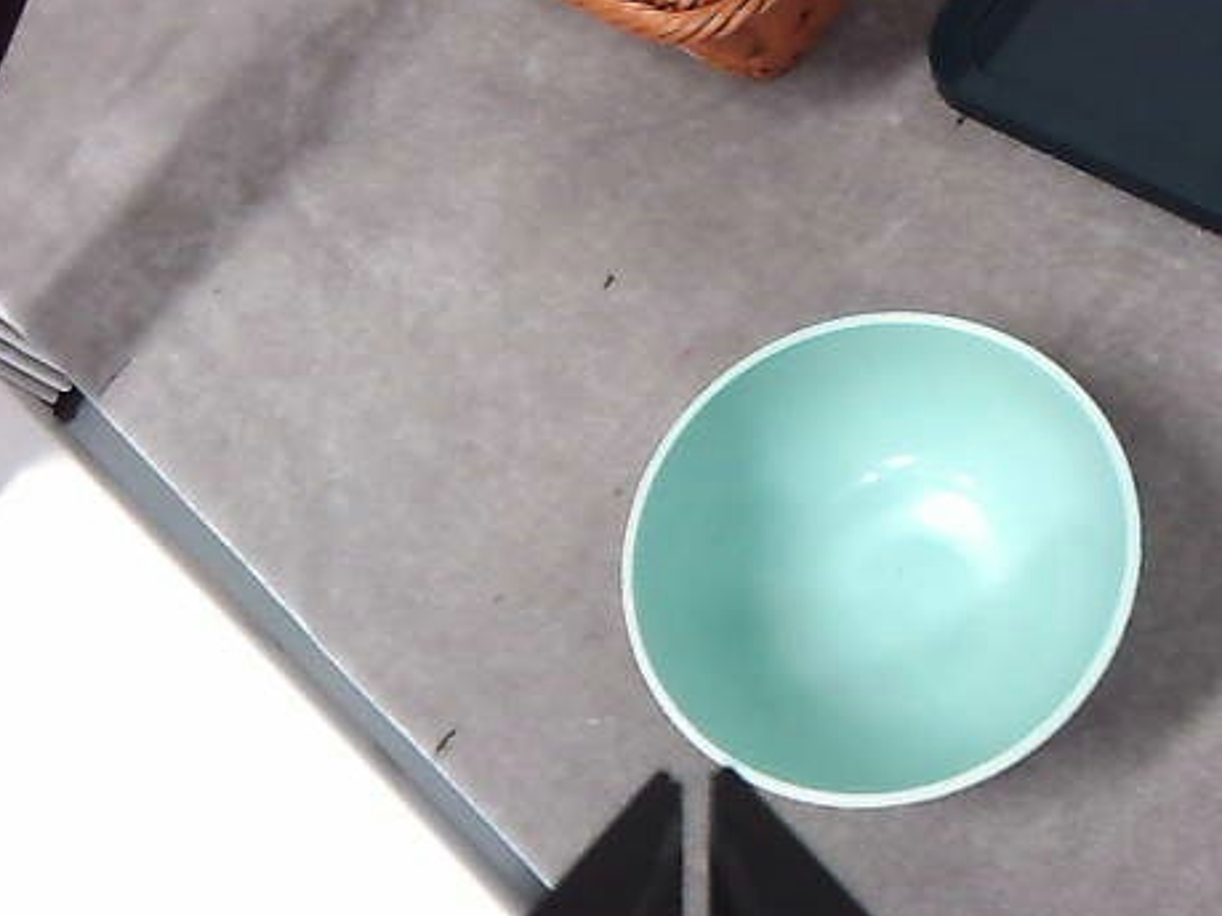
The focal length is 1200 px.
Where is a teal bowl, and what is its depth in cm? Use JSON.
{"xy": [885, 549], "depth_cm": 33.1}
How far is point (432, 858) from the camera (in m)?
0.348
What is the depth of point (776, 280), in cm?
37.6
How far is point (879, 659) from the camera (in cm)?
32.0
